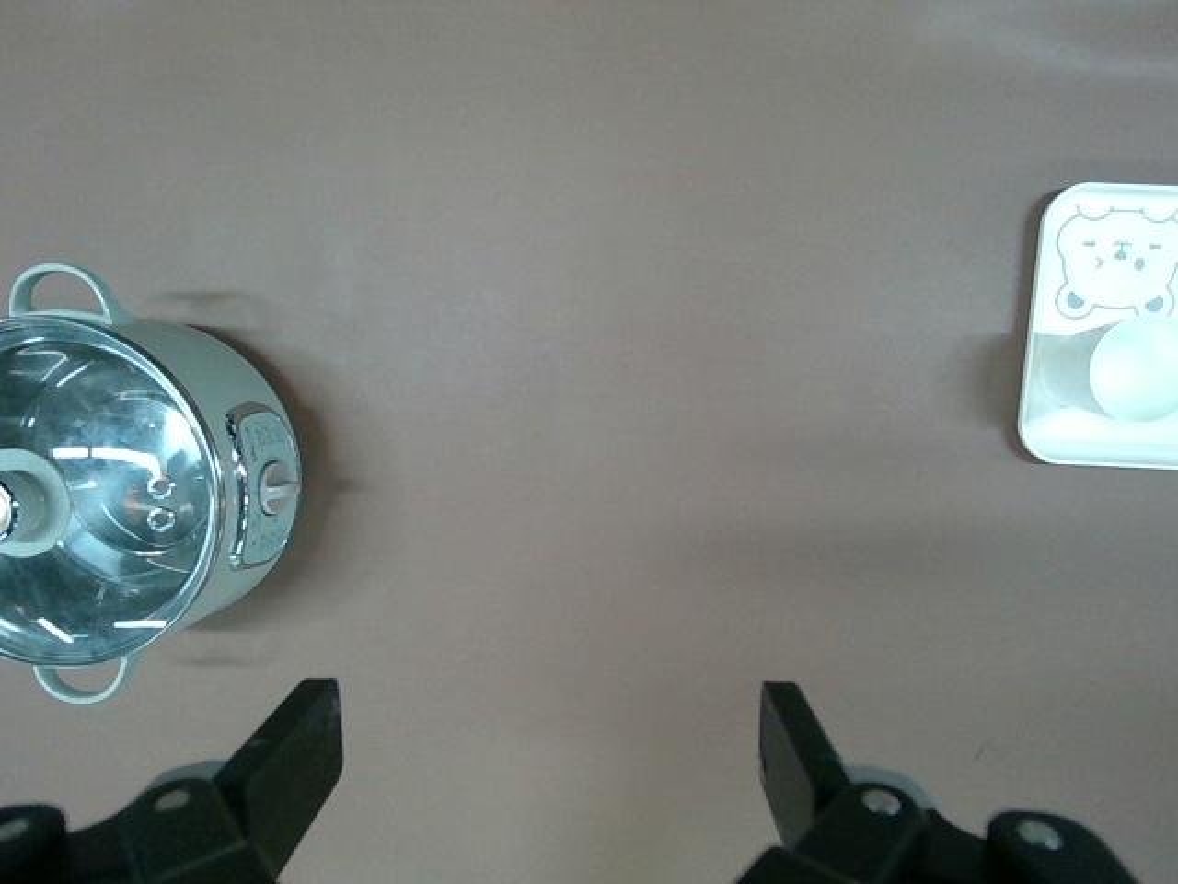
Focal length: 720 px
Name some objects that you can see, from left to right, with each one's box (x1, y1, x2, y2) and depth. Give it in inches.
- electric cooking pot: [0, 263, 302, 704]; 21.7 in
- white tray: [1018, 182, 1178, 470]; 19.5 in
- white cup: [1038, 315, 1178, 424]; 19.1 in

